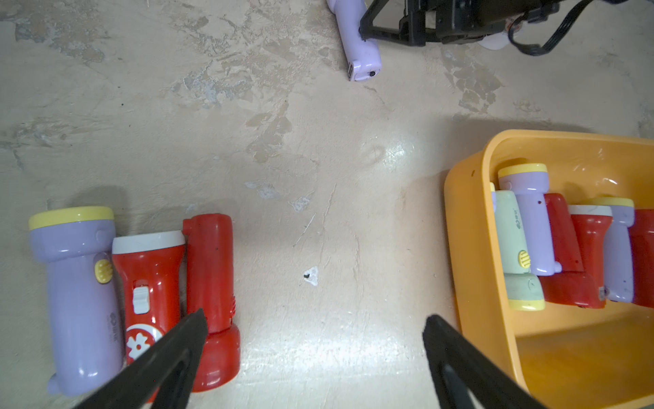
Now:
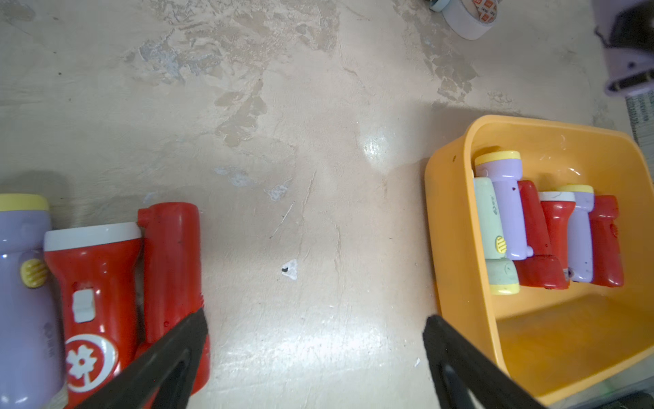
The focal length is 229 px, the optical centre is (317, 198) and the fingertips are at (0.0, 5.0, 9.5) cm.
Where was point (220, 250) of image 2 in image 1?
[249, 256]
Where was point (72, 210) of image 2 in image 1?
[129, 219]
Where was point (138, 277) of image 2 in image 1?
[183, 277]
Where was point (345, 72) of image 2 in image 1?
[365, 89]
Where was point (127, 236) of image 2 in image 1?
[175, 242]
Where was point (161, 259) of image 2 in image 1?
[201, 263]
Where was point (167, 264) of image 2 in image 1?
[206, 268]
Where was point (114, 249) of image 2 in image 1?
[165, 253]
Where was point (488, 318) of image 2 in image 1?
[507, 332]
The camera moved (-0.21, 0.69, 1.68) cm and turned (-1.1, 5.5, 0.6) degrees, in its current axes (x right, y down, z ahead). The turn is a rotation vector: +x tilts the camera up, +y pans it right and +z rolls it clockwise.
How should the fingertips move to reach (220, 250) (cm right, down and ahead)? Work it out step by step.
In image 1: (249, 256)
Lens distortion: small
With the camera's turn undone = (249, 256) rotated by (1.1, -5.5, -0.6) degrees = (225, 254)
Disparity in x = 225 − 220 = 5 px, too small to triangulate
Depth ≈ 20.1 cm
Right of the camera ≈ -8.5 cm
Down from the camera ≈ 4.3 cm
From the fingertips = (right, down, depth) − fingertips = (-8.5, 4.3, 20.1) − (0.0, 5.0, 9.5) = (-8.5, -0.7, 10.6) cm
Between the fingers? no
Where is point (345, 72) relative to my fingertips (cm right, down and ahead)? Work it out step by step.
In image 1: (365, 89)
Lens distortion: small, but non-square pixels can throw off triangulation
Depth ≈ 27.1 cm
Right of the camera ≈ 3.3 cm
Down from the camera ≈ -14.0 cm
From the fingertips = (right, down, depth) − fingertips = (3.3, -14.0, 27.1) − (0.0, 5.0, 9.5) = (3.3, -19.0, 17.6) cm
Between the fingers? no
